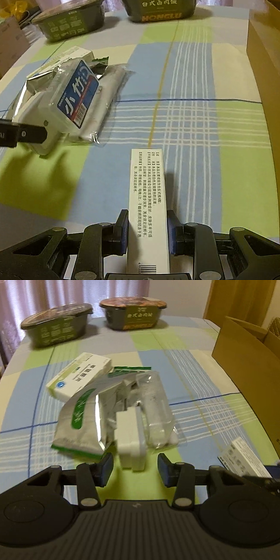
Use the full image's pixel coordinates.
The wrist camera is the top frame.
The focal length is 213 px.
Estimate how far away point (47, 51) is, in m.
0.45
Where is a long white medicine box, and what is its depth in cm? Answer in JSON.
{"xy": [147, 195], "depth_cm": 13.3}
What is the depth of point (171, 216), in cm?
12.6
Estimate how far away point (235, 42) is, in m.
0.34
